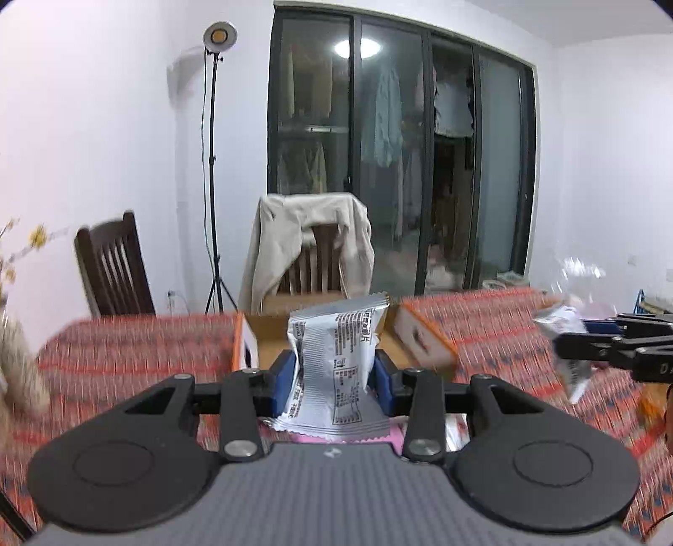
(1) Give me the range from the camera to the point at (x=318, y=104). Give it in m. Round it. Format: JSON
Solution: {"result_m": 1.9}
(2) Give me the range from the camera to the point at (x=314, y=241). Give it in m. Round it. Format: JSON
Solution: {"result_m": 1.4}
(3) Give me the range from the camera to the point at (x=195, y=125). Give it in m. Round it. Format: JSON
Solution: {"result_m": 1.6}
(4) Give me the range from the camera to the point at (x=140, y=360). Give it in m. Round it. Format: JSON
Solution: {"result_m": 0.5}
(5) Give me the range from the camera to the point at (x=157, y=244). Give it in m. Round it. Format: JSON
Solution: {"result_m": 1.4}
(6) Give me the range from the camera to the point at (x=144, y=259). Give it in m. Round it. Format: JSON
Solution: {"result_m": 1.2}
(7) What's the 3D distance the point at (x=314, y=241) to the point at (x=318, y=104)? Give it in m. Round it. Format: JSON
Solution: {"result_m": 1.2}
